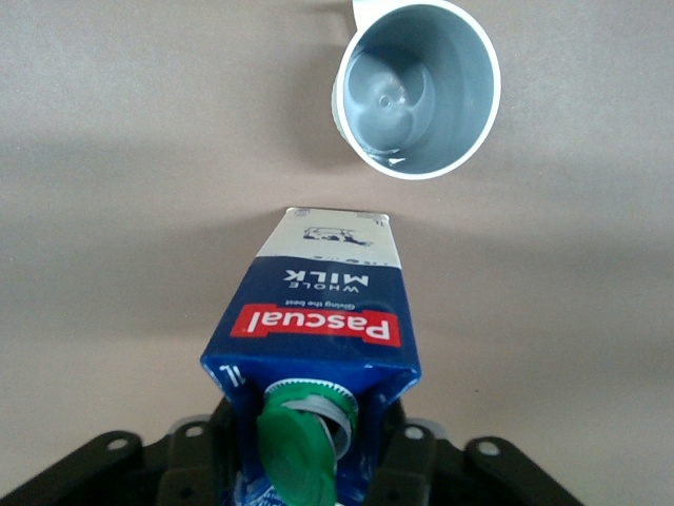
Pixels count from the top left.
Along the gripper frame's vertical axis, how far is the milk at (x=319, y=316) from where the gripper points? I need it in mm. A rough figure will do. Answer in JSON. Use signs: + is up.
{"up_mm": 43}
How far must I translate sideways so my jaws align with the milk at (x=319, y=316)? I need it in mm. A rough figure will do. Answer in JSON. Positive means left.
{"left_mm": -3}
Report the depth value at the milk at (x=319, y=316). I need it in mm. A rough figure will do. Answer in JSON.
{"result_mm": 143}
